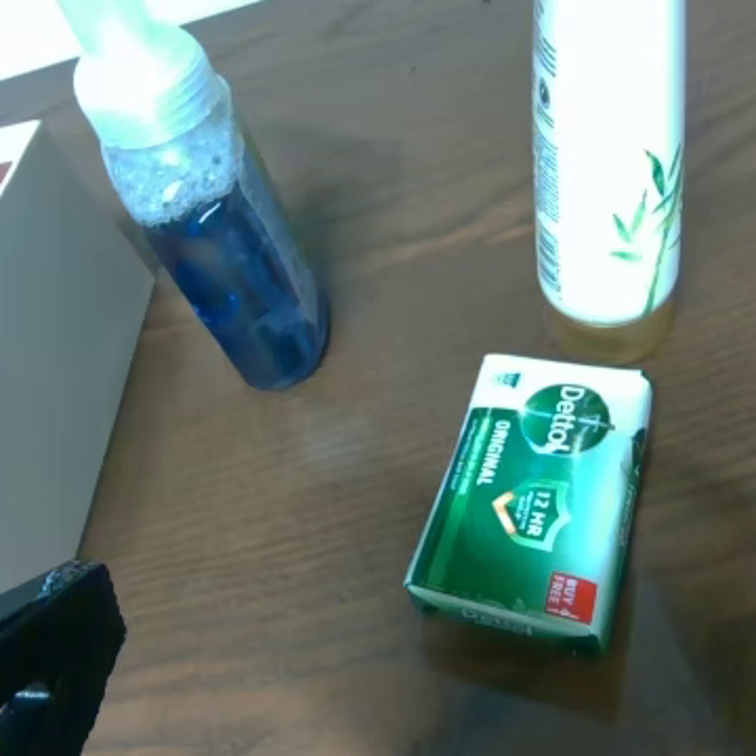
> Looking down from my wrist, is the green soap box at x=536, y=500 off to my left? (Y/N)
N
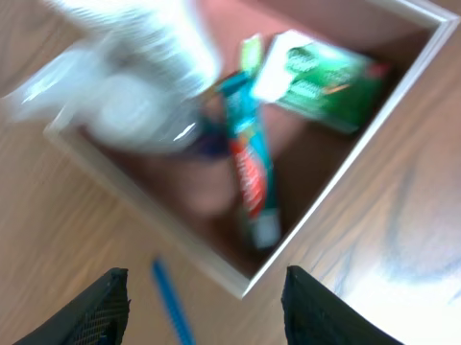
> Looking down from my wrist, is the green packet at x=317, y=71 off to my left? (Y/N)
N
